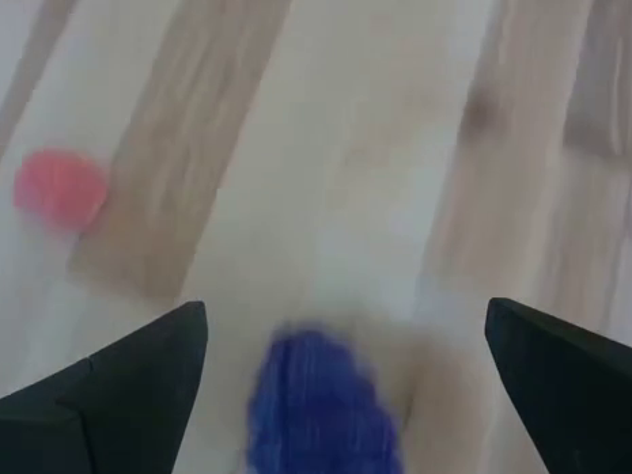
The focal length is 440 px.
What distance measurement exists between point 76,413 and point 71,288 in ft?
0.420

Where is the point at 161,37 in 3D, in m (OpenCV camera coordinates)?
(-0.067, -0.087, 0.190)

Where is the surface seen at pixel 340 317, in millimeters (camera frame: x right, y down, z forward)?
(9, 31, 171)

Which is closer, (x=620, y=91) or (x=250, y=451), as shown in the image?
(x=250, y=451)

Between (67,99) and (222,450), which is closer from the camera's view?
(222,450)

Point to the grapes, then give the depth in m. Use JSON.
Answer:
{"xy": [320, 399], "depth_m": 0.159}

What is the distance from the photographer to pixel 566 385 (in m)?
0.079

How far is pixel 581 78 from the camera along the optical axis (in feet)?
0.644

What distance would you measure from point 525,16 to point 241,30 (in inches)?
5.03

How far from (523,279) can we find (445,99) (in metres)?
0.082

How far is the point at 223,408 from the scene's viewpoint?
0.163 meters

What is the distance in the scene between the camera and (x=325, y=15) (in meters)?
0.196

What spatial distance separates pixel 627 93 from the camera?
196 millimetres

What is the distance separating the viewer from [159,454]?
7.9 cm

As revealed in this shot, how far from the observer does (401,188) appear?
0.599ft

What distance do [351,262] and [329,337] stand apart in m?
0.030

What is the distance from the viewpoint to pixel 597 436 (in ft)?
0.237
